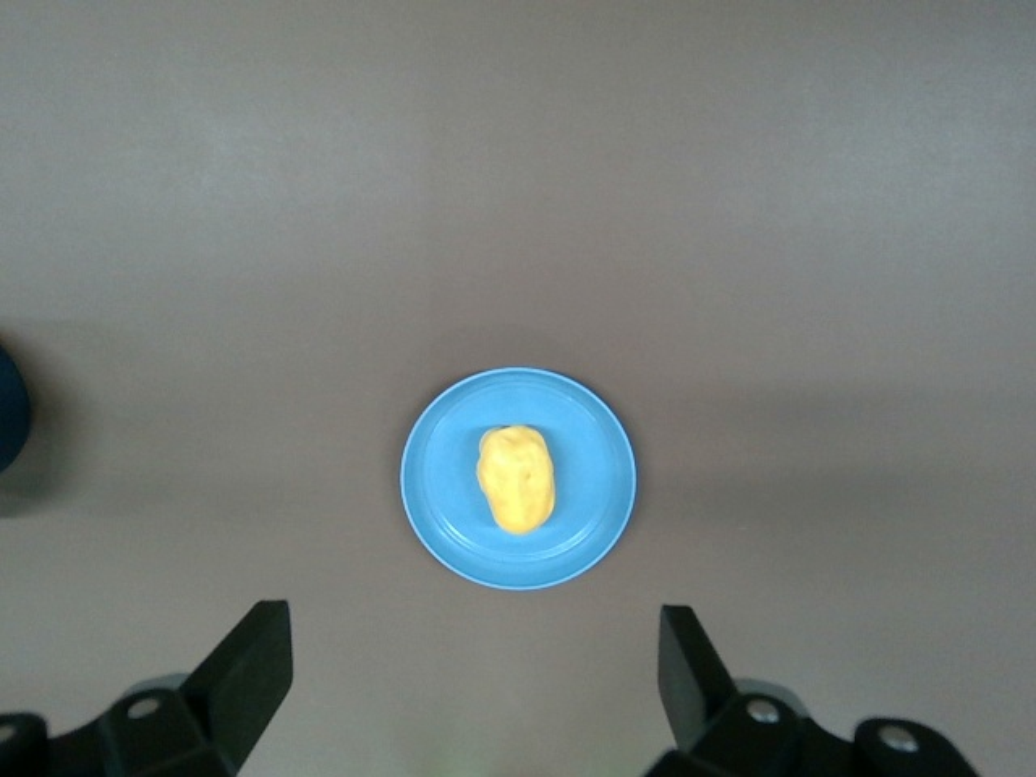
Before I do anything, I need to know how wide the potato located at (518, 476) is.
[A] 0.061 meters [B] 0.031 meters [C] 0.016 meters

A

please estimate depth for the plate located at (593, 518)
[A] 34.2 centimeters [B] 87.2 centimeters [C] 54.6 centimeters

C

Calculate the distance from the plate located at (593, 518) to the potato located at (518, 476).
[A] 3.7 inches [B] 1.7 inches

A

